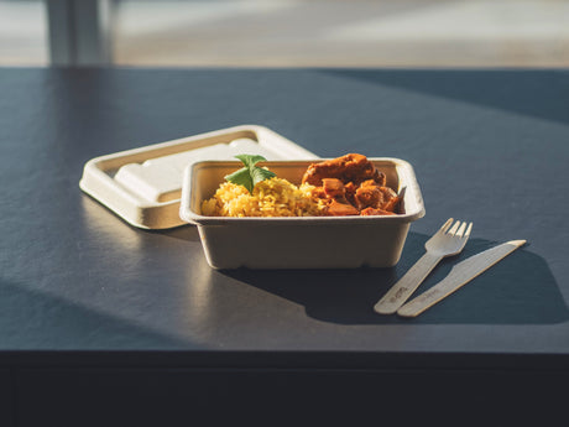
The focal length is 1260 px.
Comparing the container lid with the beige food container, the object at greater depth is the container lid.
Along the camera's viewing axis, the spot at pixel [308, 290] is 116 centimeters out.
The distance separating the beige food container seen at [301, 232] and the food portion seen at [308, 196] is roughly 6 centimeters.
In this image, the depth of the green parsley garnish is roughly 119 centimeters.
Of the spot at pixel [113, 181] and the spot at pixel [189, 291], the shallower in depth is the spot at pixel [189, 291].
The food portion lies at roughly 120 centimeters from the camera.
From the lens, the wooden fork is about 120 centimeters away.
